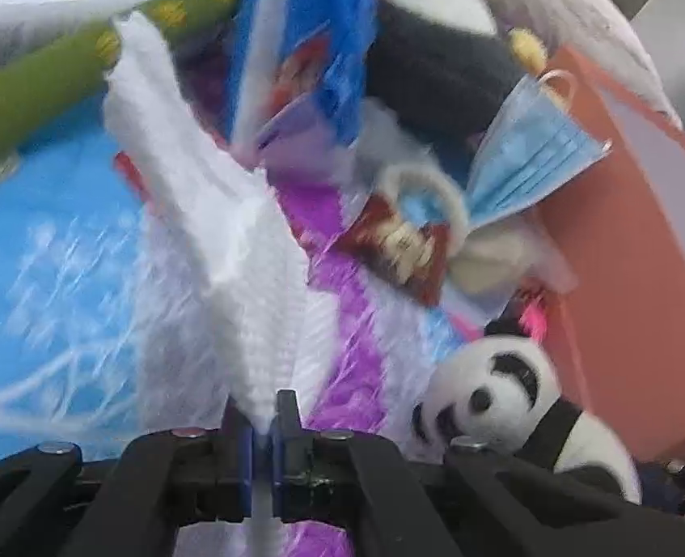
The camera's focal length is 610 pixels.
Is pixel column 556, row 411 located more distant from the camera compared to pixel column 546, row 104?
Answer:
Nope
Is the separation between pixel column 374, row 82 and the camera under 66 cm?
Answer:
Yep
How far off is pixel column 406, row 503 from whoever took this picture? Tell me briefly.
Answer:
Around 8.1 cm.
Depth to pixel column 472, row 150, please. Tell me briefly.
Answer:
I'd say 42.1 cm.
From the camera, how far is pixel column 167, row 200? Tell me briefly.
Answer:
Pixel column 167, row 200 sits about 11.2 cm away.
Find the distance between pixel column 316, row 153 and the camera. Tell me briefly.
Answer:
33.2 cm or so.
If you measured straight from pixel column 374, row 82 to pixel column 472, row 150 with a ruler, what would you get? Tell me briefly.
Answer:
Straight line: 8.6 cm.
